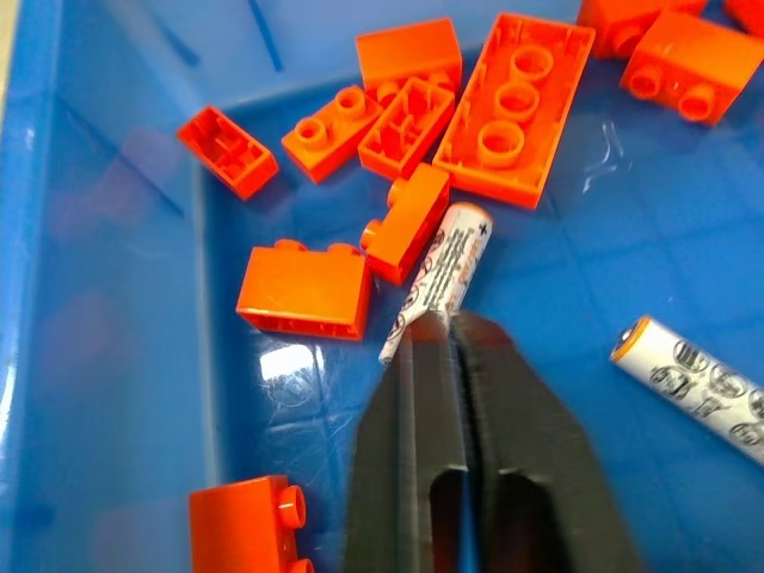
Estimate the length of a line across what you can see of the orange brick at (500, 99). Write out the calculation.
True size: about 3.2 cm
Edges: (465, 88), (564, 121)
Size in pixels = sqrt((564 - 465)^2 + (121 - 88)^2) = 104 px
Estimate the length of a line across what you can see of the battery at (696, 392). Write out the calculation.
True size: about 1.5 cm
Edges: (684, 411), (719, 360)
Size in pixels = sqrt((719 - 684)^2 + (411 - 360)^2) = 62 px
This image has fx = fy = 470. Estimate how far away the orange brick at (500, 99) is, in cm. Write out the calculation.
Depth = focal length * true size / size in pixels = 470 * 3.2 / 104 = 14.5 cm
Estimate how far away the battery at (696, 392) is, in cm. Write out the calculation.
Depth = focal length * true size / size in pixels = 470 * 1.5 / 62 = 11.4 cm
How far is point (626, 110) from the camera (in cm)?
15.5
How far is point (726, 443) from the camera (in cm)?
11.8
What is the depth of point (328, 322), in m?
0.129
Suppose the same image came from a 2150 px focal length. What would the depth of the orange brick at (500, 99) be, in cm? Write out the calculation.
Depth = focal length * true size / size in pixels = 2150 * 3.2 / 104 = 66.2 cm
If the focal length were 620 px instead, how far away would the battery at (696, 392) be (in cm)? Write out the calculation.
Depth = focal length * true size / size in pixels = 620 * 1.5 / 62 = 15.0 cm
